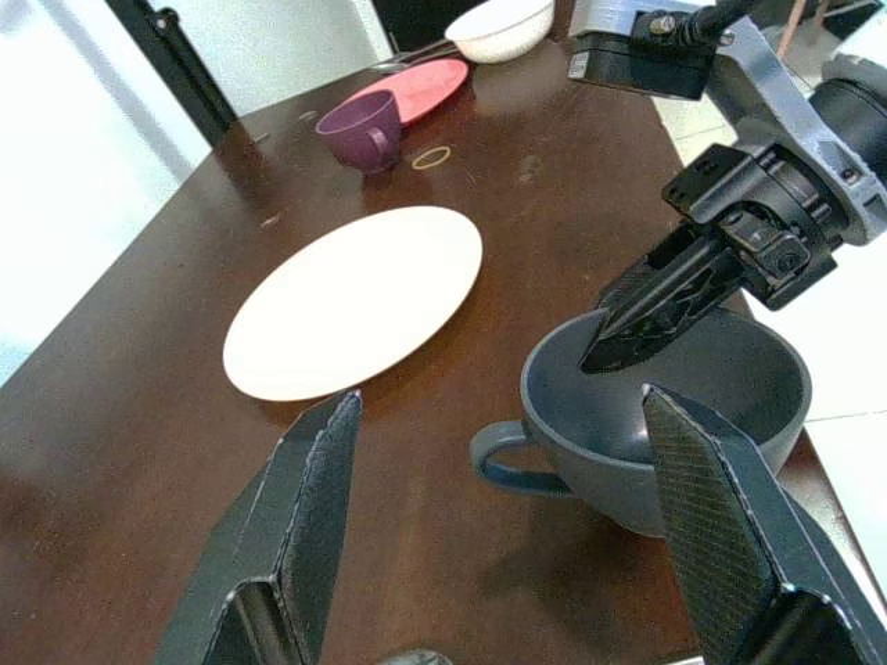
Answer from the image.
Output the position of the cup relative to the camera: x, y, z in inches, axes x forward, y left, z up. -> (22.4, 3.3, 7.8)
